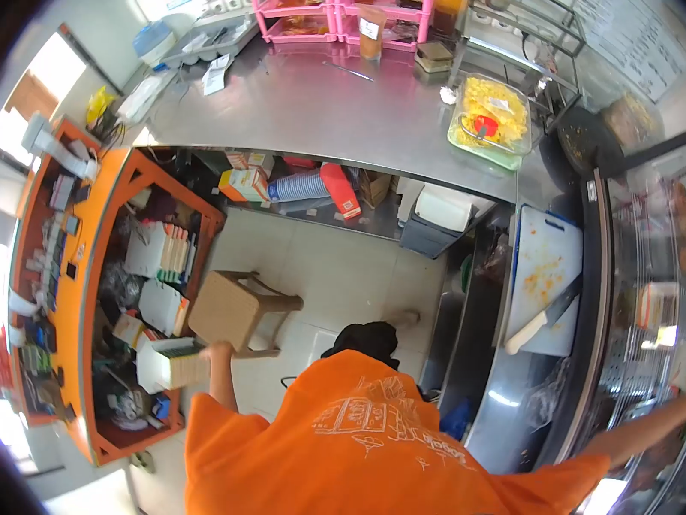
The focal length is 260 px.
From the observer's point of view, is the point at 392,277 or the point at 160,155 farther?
the point at 392,277

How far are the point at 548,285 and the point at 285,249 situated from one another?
1.337m

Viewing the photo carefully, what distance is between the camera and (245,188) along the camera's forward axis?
1318mm

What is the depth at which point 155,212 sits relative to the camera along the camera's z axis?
113.8cm

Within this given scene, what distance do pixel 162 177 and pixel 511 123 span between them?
131.7 centimetres

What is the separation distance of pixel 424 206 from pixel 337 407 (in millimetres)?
759

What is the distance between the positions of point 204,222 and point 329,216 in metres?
0.749

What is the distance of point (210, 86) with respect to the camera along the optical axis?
0.725 m

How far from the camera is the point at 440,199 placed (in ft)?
2.744

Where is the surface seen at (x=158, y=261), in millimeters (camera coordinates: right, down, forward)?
(-959, 17, 1112)

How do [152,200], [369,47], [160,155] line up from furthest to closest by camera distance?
1. [152,200]
2. [160,155]
3. [369,47]

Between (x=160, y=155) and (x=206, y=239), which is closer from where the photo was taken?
(x=160, y=155)

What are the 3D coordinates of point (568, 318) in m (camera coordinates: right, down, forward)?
(0.555, 0.153, 0.461)

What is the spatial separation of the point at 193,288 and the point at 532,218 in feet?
5.304

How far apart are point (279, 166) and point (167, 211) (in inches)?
28.51

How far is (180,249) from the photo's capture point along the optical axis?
124.3cm

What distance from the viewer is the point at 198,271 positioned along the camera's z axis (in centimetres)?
139.7

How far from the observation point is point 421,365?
119.9 cm

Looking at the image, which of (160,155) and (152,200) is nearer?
(160,155)

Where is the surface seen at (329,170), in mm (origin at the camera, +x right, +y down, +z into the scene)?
(-66, -393, 1147)

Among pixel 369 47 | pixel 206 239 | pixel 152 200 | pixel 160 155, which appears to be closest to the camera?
pixel 369 47

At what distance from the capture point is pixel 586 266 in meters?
0.450

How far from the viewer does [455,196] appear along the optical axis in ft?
2.669
